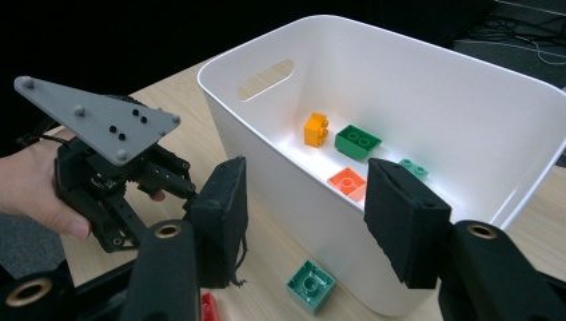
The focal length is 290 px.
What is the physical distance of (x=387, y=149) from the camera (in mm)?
360

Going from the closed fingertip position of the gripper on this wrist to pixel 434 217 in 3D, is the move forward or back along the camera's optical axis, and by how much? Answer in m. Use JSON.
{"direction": "back", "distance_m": 0.044}

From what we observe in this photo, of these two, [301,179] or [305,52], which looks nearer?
[301,179]

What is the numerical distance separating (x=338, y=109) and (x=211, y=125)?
193 millimetres

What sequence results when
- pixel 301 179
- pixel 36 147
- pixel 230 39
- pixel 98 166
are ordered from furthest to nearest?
pixel 230 39
pixel 36 147
pixel 98 166
pixel 301 179

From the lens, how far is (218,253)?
0.071 meters

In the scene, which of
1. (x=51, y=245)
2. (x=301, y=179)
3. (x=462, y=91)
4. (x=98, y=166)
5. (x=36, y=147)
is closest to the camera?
(x=301, y=179)

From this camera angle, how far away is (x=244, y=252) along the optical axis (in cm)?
29.7

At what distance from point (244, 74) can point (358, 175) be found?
16.4cm

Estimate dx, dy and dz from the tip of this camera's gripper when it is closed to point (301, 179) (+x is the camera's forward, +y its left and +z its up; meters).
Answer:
(0.076, -0.003, -0.006)

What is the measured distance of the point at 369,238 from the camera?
0.164m

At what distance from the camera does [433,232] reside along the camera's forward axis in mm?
69

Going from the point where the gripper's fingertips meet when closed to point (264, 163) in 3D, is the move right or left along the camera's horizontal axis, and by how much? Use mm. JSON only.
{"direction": "left", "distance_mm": 22}

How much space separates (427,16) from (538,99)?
5.119 ft

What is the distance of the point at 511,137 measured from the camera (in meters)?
0.238

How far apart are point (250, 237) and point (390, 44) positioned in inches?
9.66

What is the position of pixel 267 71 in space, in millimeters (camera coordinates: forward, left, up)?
(534, 27, 163)

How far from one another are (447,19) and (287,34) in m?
1.618

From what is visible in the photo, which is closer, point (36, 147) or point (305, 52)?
point (36, 147)

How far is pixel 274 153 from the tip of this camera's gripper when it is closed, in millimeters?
85

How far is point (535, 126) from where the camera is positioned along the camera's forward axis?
0.219m

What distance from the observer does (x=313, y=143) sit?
0.383 m

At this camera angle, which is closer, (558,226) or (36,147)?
(36,147)

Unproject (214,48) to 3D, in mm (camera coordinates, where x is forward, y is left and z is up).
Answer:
(907, 214, 348)

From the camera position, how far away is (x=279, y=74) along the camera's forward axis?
525 mm

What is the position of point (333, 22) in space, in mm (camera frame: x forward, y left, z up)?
(322, -56, 153)

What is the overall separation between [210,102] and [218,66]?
0.051 m
